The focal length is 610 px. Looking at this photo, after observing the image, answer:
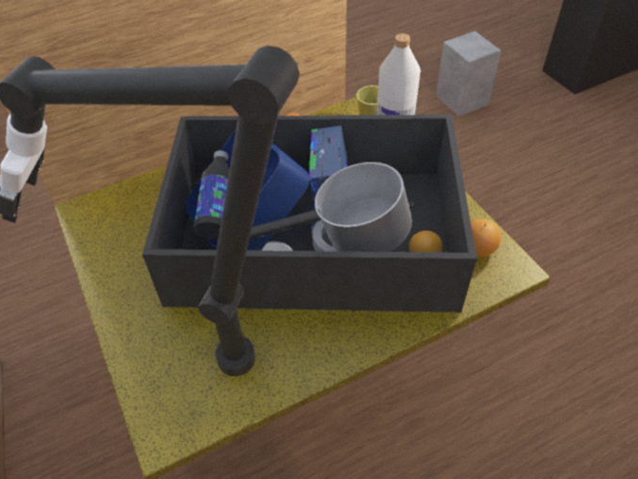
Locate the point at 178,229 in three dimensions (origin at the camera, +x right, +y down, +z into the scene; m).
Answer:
(-0.303, -0.021, 1.291)

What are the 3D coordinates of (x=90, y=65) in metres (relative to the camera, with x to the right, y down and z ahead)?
(-0.527, -0.402, 1.379)

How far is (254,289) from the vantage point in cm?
116.7

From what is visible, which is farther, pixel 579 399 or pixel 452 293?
pixel 579 399

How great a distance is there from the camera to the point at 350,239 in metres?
1.116

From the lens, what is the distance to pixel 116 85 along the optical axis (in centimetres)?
68.4

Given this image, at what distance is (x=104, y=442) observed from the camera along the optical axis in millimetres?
1742

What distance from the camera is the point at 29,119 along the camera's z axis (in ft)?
2.609

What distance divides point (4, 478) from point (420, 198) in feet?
4.529

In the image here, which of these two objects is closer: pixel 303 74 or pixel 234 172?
pixel 234 172

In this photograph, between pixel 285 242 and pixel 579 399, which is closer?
pixel 285 242

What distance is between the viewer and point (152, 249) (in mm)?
1103

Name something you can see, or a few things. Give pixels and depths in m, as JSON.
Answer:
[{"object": "pot", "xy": [353, 206], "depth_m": 1.255}, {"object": "bottle", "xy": [212, 198], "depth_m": 1.185}]

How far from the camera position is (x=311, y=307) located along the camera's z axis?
120.8cm

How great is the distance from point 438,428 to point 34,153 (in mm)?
1349

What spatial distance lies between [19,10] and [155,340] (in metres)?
0.734

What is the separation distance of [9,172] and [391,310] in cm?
72.5

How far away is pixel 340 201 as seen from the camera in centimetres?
123.8
